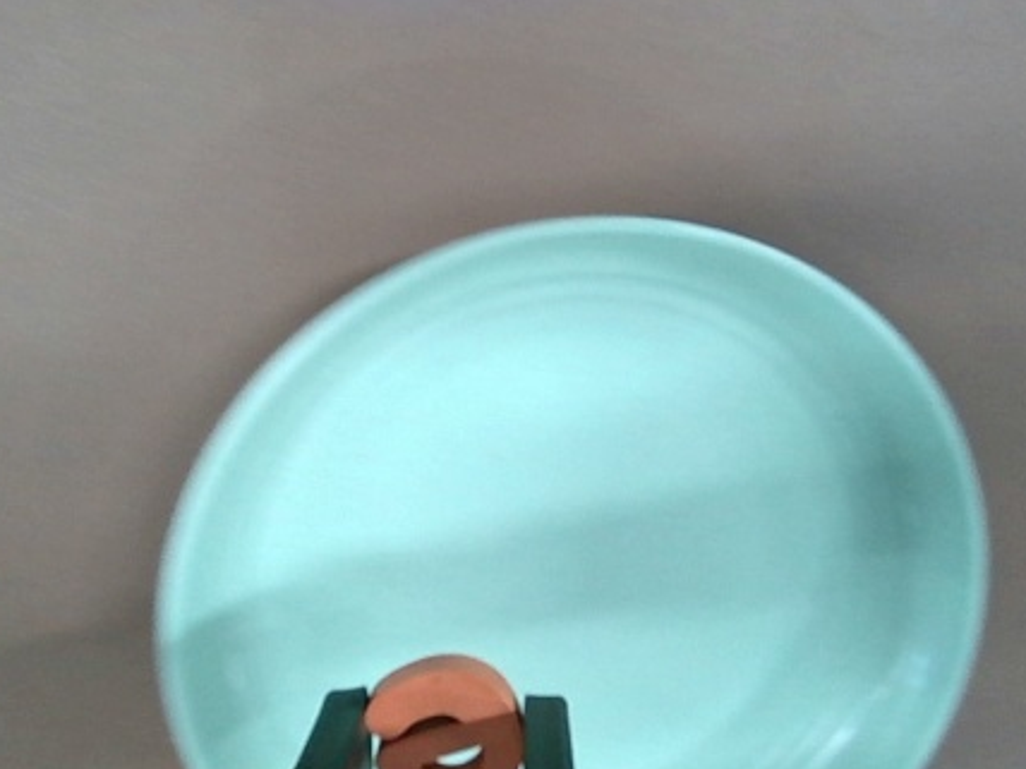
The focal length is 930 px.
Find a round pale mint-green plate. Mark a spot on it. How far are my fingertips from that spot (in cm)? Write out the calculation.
Where the fingertips would meet: at (450, 751), depth ≈ 16.4 cm
Round pale mint-green plate: at (619, 458), depth ≈ 22.9 cm
Ahead = object depth - fingertip depth = 22.9 - 16.4 = 6.5 cm
Right of the fingertips ≈ 3.7 cm
Down from the fingertips ≈ -4.9 cm
Distance = √(ahead² + right² + down²) = √(6.5² + 3.7² + (-4.9)²) = 8.9 cm
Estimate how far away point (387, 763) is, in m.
0.145
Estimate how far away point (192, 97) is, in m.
0.200
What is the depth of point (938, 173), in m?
0.226
